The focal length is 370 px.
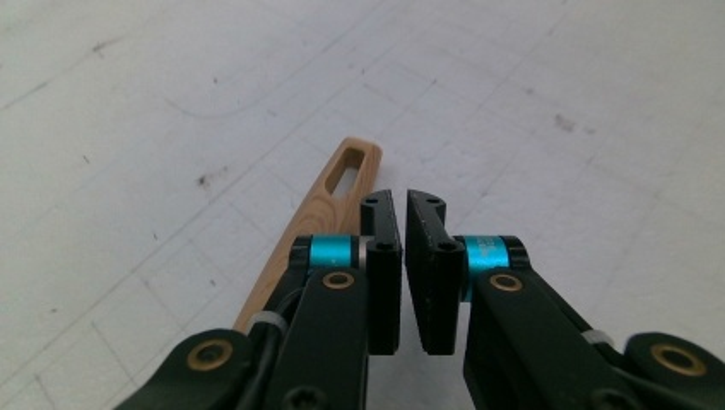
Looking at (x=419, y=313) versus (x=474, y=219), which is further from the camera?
(x=474, y=219)

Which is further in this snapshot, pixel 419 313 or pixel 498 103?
pixel 498 103

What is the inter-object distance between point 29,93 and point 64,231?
0.306 feet

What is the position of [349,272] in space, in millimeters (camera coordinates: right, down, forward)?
(-2, 12, 67)

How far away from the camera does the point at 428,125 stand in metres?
0.154

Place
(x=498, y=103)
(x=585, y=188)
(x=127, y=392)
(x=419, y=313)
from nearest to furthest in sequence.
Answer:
1. (x=419, y=313)
2. (x=127, y=392)
3. (x=585, y=188)
4. (x=498, y=103)

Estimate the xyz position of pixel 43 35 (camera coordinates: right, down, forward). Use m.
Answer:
(-0.179, -0.096, 0.207)

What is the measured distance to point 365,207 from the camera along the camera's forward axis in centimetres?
9.1

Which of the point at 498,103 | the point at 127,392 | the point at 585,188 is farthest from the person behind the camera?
the point at 498,103

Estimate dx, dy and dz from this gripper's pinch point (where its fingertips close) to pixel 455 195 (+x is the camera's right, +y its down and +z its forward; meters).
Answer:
(0.025, -0.011, 0.023)

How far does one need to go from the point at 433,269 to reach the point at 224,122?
127 mm

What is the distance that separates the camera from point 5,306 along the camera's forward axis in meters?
0.127

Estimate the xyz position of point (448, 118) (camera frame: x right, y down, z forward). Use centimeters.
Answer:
(3.6, -3.6, 15.5)

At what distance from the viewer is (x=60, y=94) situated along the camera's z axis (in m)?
0.181

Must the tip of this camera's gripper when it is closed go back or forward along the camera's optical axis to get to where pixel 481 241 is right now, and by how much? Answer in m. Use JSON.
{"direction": "back", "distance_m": 0.036}

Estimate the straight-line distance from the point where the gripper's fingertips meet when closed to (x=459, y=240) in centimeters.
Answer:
3.5

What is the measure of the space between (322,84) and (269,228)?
0.075 metres

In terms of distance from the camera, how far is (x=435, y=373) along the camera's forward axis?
107 millimetres

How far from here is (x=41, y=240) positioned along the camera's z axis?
13.9 centimetres

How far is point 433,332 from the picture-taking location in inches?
3.01

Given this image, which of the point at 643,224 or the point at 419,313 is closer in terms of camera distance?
the point at 419,313

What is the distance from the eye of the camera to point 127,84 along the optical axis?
0.595 feet

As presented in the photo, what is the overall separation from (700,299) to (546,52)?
0.117m

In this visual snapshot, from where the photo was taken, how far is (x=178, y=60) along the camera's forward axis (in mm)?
187

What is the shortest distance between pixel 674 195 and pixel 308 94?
14.7cm

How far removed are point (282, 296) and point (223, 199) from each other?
0.086m

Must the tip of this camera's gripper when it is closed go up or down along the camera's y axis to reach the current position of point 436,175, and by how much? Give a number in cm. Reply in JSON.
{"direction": "up", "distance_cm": 1.9}
